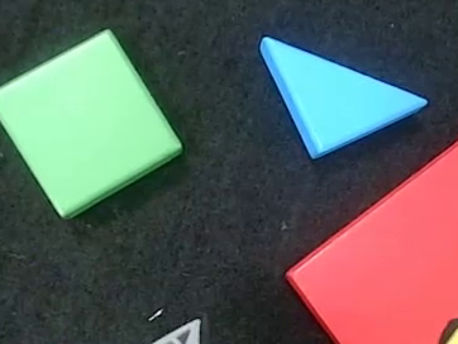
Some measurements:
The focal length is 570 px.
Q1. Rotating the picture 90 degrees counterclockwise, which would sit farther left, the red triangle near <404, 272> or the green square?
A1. The green square

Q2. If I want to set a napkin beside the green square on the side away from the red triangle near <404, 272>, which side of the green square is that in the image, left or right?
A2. Left

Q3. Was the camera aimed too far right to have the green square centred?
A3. Yes

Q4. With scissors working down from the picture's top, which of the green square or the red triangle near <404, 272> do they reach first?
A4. The green square

